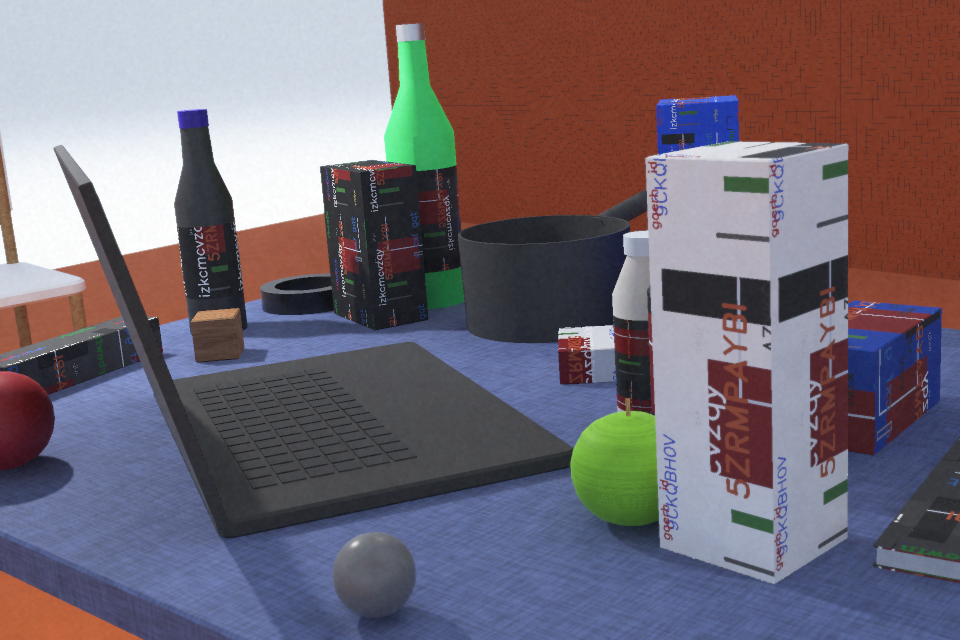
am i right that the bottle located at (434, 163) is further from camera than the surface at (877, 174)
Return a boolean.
false
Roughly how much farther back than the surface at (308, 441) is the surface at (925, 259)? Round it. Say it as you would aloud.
three hundred twenty-five centimetres
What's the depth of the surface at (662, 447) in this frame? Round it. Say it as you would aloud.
sixty-five centimetres
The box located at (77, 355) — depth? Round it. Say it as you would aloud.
one hundred nine centimetres
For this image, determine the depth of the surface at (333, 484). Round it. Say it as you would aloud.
seventy-seven centimetres
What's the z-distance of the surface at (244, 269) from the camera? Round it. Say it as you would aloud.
five hundred seventeen centimetres
